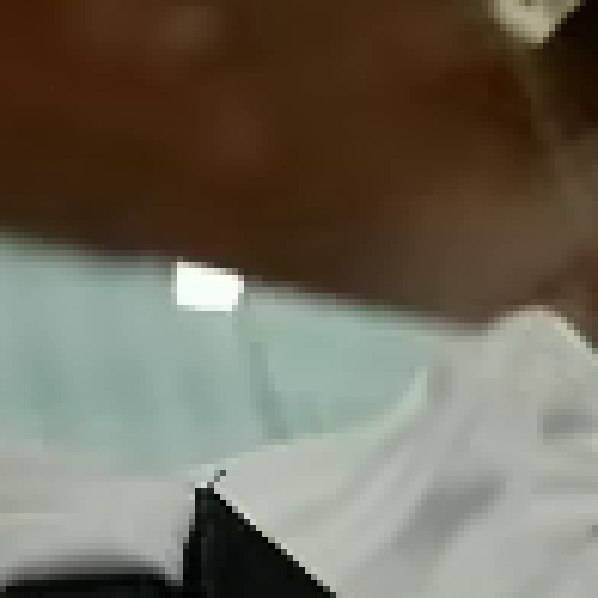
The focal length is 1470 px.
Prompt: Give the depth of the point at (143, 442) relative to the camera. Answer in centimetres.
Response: Approx. 85.0 cm.

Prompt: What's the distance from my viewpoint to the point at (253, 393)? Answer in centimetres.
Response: Approx. 98.1 cm.

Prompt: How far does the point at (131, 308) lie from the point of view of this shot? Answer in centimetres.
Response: Approx. 89.5 cm.

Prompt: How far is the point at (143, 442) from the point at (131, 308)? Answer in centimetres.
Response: Approx. 9.1 cm.

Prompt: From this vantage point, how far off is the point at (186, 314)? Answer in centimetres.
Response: Approx. 95.0 cm.

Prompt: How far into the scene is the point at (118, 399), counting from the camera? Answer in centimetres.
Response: Approx. 84.7 cm.

